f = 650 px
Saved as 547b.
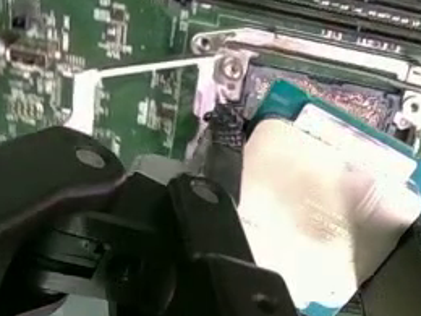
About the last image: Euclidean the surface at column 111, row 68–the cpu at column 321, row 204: 0.131 meters
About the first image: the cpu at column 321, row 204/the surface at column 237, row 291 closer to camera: the surface at column 237, row 291
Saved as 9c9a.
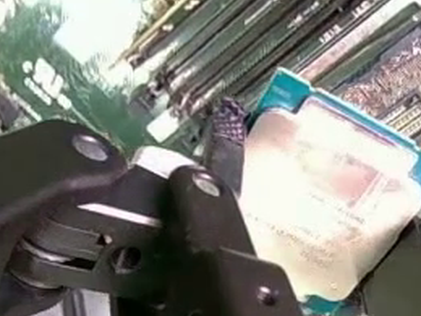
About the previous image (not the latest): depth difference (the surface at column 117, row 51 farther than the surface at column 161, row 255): 0.144 meters
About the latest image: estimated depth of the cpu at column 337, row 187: 0.140 meters
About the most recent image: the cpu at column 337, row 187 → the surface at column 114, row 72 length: 0.117 meters
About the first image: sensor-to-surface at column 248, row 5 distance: 0.237 meters
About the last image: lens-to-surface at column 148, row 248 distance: 0.105 meters
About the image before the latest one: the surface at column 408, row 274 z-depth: 0.140 meters
